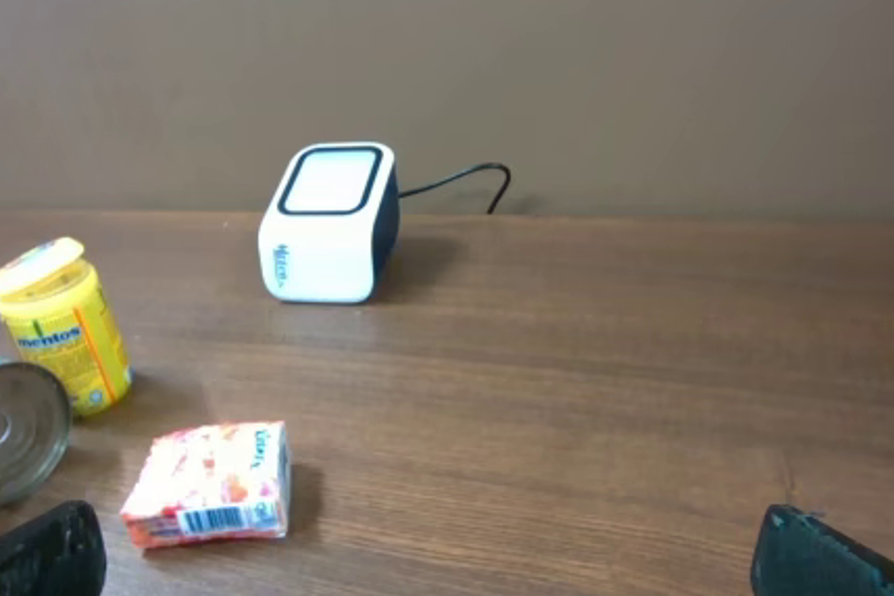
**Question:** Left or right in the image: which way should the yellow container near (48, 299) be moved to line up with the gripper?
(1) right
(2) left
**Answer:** (1)

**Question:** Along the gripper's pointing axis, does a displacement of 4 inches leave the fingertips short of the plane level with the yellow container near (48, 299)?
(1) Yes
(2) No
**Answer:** (1)

